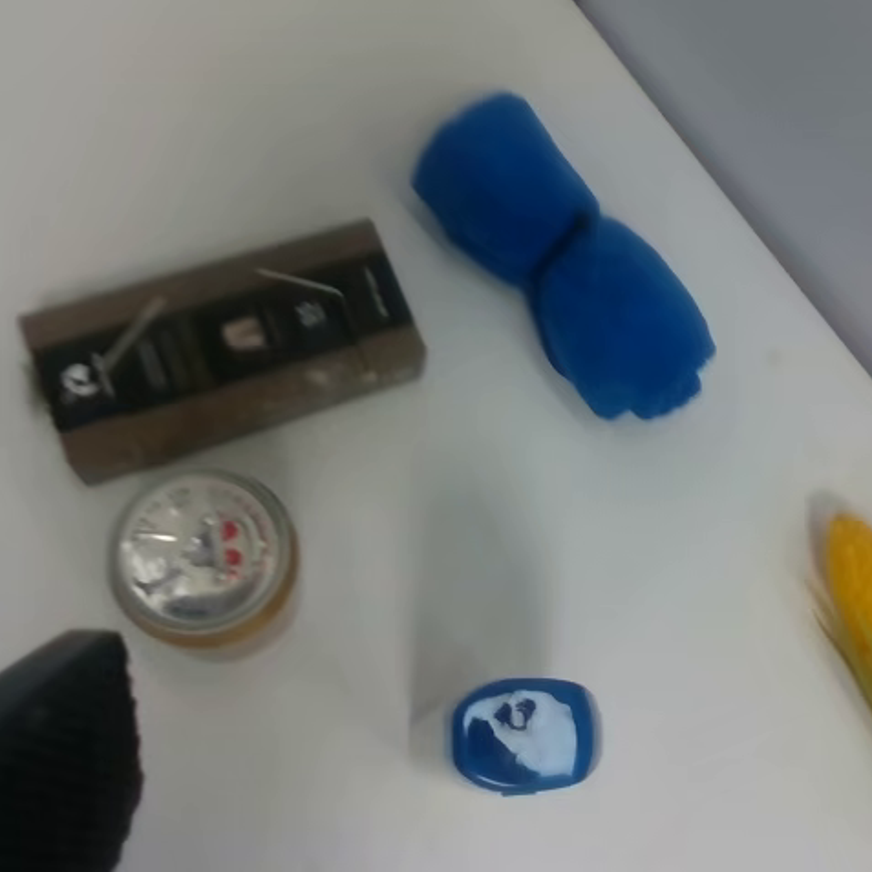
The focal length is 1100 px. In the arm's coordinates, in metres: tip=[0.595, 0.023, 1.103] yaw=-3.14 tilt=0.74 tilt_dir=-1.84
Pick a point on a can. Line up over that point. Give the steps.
Can: at (202, 547)
Where the gripper would land: (367, 785)
Error right in the image ≈ -0.069 m
Error up in the image ≈ 0.079 m
Image right, in the arm's axes = (cos(yaw), sin(yaw)) = (cos(-3.14), sin(-3.14)) = (-1.000, -0.002)
Image up, in the arm's axes = (-sin(yaw), cos(yaw)) = (0.002, -1.000)
Move = error right · image right + error up · image up = -0.069 · (-1.000, -0.002) + 0.079 · (0.002, -1.000) = (0.069, -0.079) m
Goal = tip + move = (0.595, 0.023) + (0.069, -0.079) = (0.664, -0.056) m
Distance to move = √(0.069² + (-0.079)²) = 0.105 m
Lined up before moving (within 0.02 m)? 0.105 ≥ 0.02, so no
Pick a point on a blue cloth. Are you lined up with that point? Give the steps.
Blue cloth: at (620, 324)
Where the gripper would land: (367, 785)
Error right in the image ≈ 0.096 m
Error up in the image ≈ 0.194 m
Image right, in the arm's axes = (cos(yaw), sin(yaw)) = (cos(-3.14), sin(-3.14)) = (-1.000, -0.002)
Image up, in the arm's axes = (-sin(yaw), cos(yaw)) = (0.002, -1.000)
Move = error right · image right + error up · image up = 0.096 · (-1.000, -0.002) + 0.194 · (0.002, -1.000) = (-0.096, -0.194) m
Goal = tip + move = (0.595, 0.023) + (-0.096, -0.194) = (0.499, -0.171) m
Distance to move = √((-0.096)² + (-0.194)²) = 0.216 m
Lined up (within 0.02 m)? 0.216 ≥ 0.02, so no
